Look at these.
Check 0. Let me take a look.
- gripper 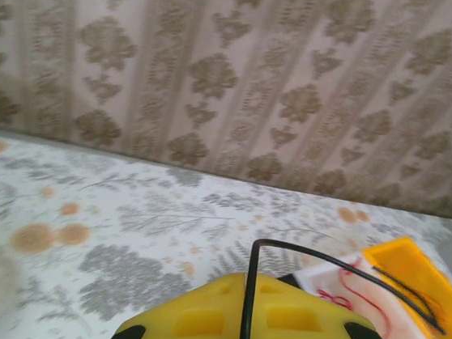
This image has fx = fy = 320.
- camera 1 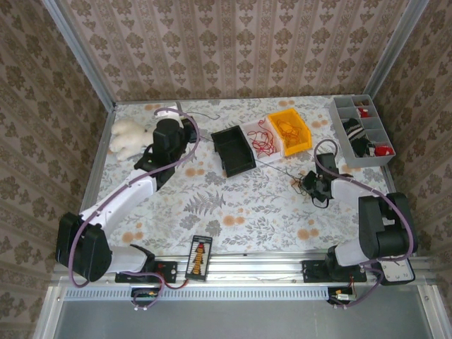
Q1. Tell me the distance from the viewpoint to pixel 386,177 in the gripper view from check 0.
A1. It's 60.5 cm away.

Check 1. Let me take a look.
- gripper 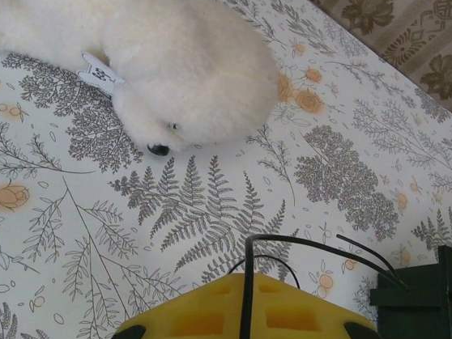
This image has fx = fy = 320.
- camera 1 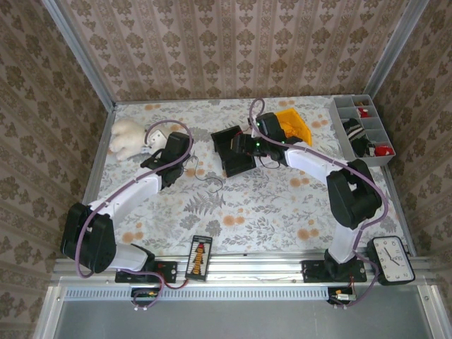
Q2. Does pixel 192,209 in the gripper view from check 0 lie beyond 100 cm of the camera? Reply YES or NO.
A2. NO

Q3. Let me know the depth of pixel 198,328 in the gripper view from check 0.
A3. 7.4 cm.

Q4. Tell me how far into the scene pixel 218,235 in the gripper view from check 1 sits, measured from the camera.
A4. Approximately 25.1 cm.

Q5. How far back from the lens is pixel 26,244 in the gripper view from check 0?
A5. Its depth is about 35.2 cm.

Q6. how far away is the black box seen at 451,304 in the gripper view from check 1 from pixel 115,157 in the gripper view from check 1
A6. Roughly 25.9 cm.

